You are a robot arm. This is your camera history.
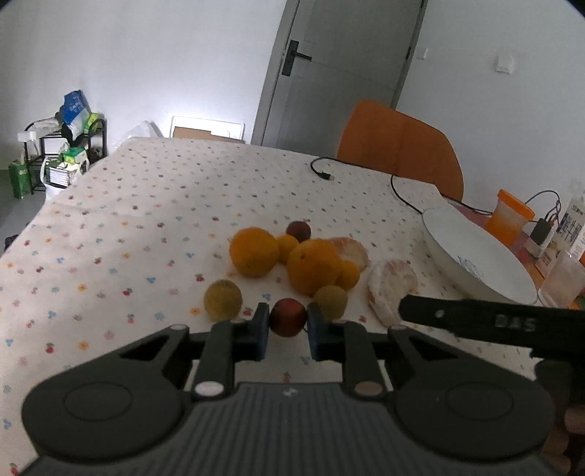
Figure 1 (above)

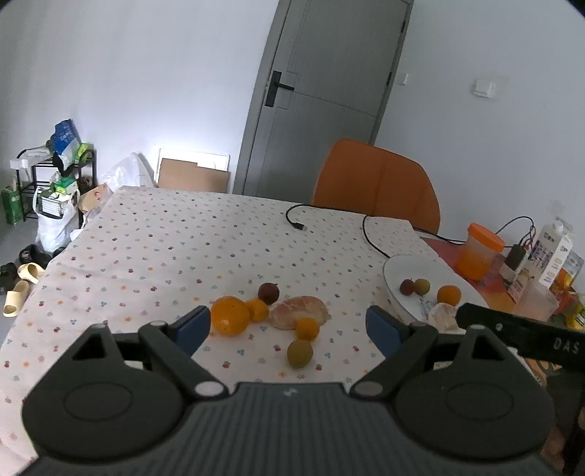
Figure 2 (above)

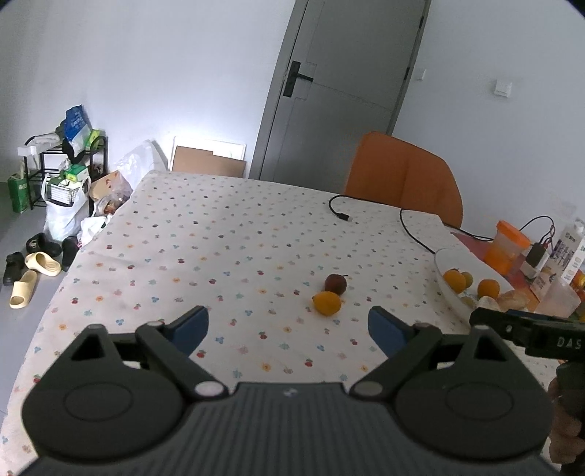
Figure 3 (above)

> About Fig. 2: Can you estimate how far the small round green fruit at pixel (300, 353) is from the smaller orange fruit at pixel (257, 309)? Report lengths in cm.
About 6.8 cm.
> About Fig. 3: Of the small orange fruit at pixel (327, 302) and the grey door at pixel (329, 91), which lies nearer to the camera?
The small orange fruit.
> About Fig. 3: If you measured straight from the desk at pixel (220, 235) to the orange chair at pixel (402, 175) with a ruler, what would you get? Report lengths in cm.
About 69.9 cm.
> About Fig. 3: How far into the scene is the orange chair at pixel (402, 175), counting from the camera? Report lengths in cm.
About 82.5 cm.
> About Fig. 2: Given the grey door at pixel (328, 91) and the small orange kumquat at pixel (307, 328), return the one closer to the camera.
The small orange kumquat.
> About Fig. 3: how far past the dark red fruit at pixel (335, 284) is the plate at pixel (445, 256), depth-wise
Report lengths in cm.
About 10.3 cm.
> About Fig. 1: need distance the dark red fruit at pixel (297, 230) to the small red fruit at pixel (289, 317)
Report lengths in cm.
About 13.5 cm.
